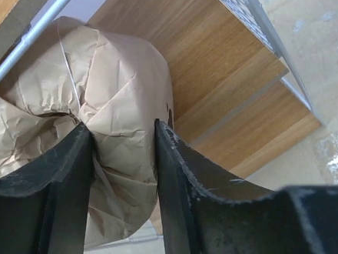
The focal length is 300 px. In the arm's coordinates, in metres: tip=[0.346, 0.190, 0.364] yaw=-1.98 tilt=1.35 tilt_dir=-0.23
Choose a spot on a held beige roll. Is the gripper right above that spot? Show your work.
Held beige roll: pixel (121, 80)
Going straight down, the gripper lands at: (123, 128)
Offset right in the image ≈ 0.021 m
Offset up in the image ≈ 0.010 m
Image right, in the arm's axes = (cos(yaw), sin(yaw)) = (cos(-1.98), sin(-1.98)) = (-0.398, -0.917)
Image up, in the arm's axes = (-sin(yaw), cos(yaw)) = (0.917, -0.398)
Move = offset right · image right + offset up · image up = 0.021 · (-0.398, -0.917) + 0.010 · (0.917, -0.398) = (0.001, -0.023) m
Target = tip + move = (0.346, 0.190) + (0.001, -0.023) = (0.347, 0.167) m
Distance to move = √(0.001² + (-0.023)²) = 0.023 m
Lined up (within 0.02 m)? 0.023 ≥ 0.02, so no
